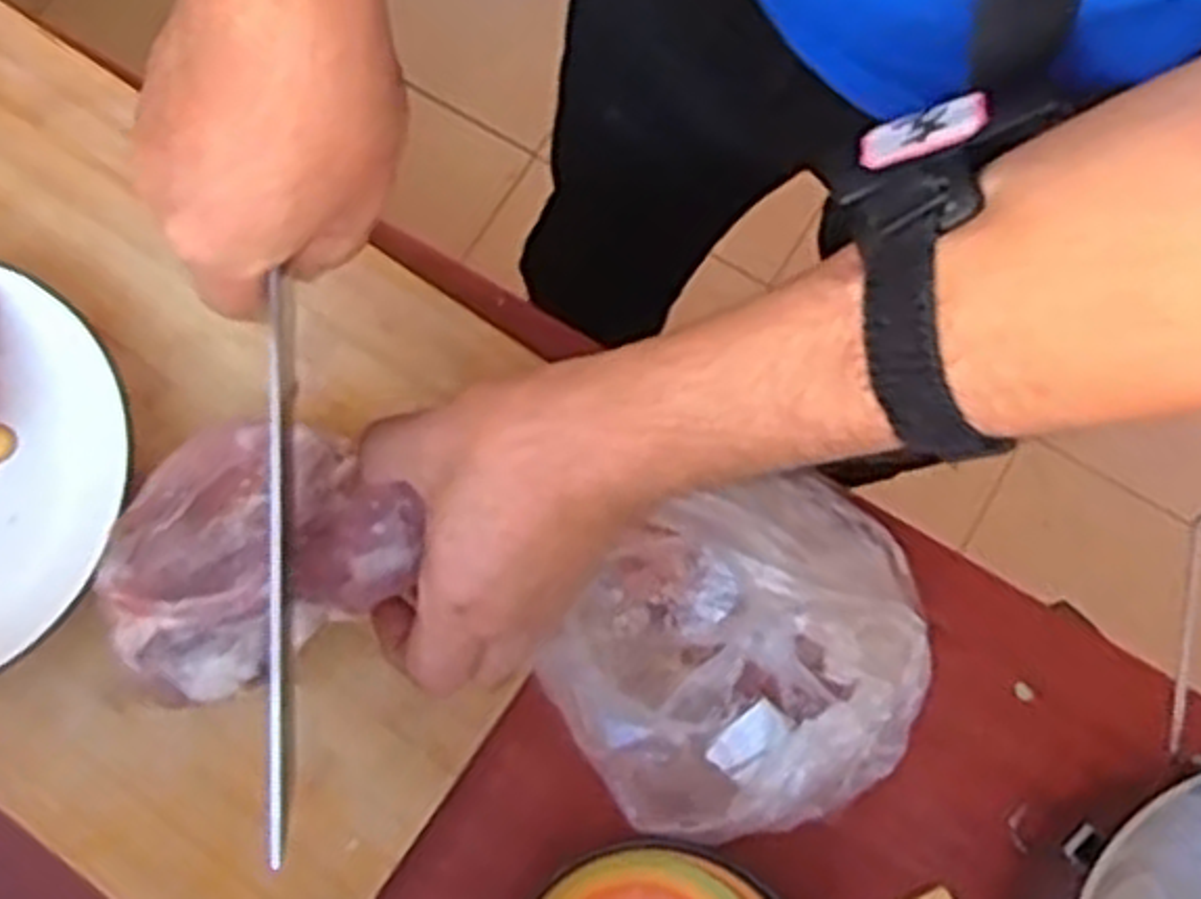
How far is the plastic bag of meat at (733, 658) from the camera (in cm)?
51.8
